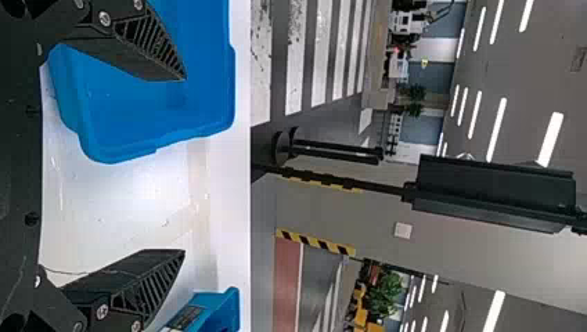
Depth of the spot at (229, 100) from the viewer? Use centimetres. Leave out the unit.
45
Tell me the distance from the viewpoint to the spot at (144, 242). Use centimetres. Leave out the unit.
43
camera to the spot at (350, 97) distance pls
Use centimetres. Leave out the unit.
546
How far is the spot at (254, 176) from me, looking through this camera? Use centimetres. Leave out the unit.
236
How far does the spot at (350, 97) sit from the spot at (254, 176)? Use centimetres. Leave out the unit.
363
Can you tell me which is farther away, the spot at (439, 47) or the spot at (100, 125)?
spot at (439, 47)
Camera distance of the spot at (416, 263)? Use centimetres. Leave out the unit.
250
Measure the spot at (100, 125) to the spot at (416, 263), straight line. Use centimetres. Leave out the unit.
265
